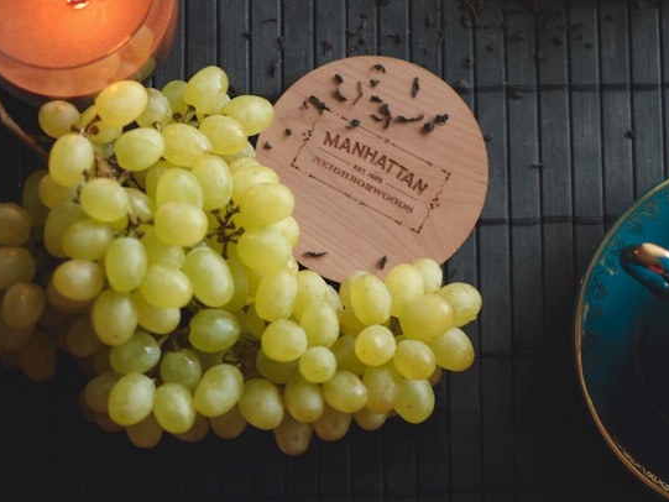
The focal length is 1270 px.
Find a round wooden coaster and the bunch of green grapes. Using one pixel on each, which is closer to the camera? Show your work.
Round wooden coaster: pixel (377, 165), depth ≈ 54.8 cm
Bunch of green grapes: pixel (197, 282), depth ≈ 47.5 cm
Comparison: 47.5 < 54.8
Closer: bunch of green grapes
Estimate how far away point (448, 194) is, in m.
0.547
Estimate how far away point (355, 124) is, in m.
0.549
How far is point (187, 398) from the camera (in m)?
0.481
